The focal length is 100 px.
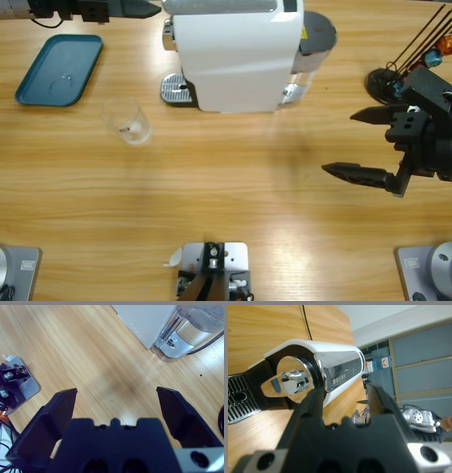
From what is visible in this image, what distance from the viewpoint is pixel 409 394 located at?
7.079ft

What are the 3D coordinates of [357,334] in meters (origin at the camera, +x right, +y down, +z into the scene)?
(0.303, -1.199, 2.023)

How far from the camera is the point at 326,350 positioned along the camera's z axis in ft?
0.449

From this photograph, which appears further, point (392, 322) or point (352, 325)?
point (352, 325)

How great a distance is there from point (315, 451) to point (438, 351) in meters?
2.489

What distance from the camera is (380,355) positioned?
215.5 cm

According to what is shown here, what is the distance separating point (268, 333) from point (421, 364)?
7.765 feet

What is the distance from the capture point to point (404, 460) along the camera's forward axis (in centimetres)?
4.0

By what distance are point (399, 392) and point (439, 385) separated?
26.41 inches

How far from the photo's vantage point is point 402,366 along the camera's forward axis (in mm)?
2030

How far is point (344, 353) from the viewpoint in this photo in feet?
0.577

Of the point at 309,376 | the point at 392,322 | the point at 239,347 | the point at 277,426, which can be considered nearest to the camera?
the point at 309,376

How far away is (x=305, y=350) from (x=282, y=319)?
294 mm

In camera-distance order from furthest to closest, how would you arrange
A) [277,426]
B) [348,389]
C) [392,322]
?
[392,322], [348,389], [277,426]

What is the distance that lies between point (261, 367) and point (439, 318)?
229.7cm

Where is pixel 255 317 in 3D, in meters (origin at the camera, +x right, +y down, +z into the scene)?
(-0.214, -0.191, 0.245)

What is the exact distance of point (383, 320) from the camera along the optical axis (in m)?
1.778

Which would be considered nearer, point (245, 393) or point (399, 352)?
point (245, 393)

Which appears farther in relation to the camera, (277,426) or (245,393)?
(277,426)

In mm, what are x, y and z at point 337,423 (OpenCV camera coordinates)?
(-24, 141, 534)

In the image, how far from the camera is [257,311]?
24.8 centimetres

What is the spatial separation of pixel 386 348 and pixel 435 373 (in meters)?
1.010

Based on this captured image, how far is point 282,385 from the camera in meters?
0.124
